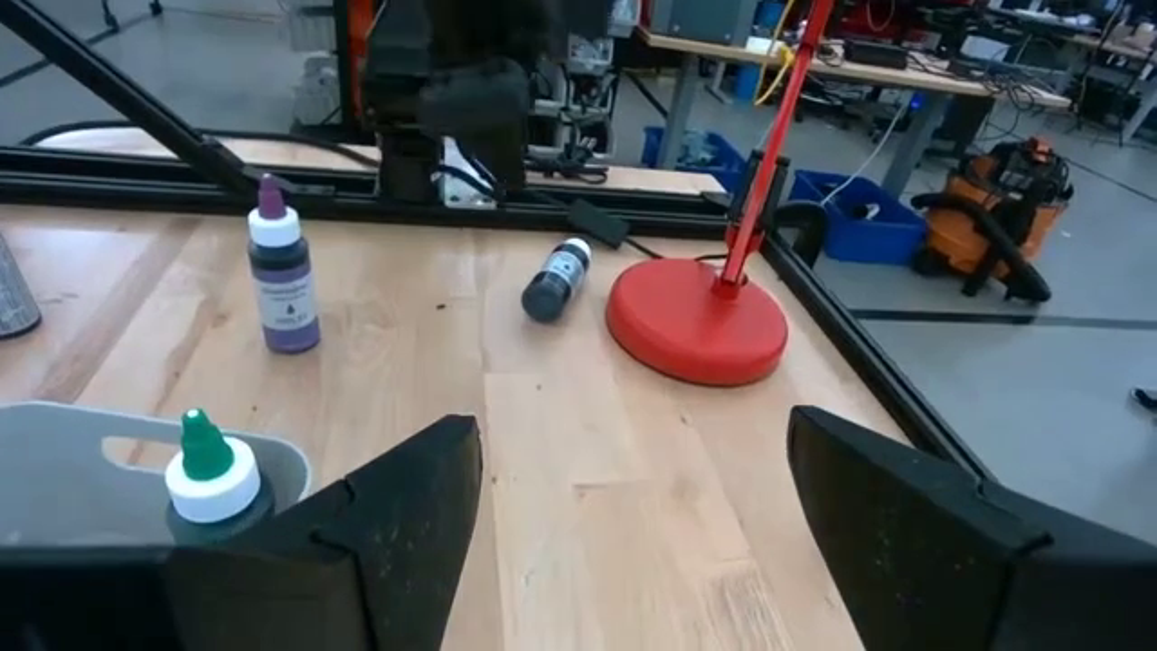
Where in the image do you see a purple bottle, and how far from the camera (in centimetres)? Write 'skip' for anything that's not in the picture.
column 281, row 272, 35 cm
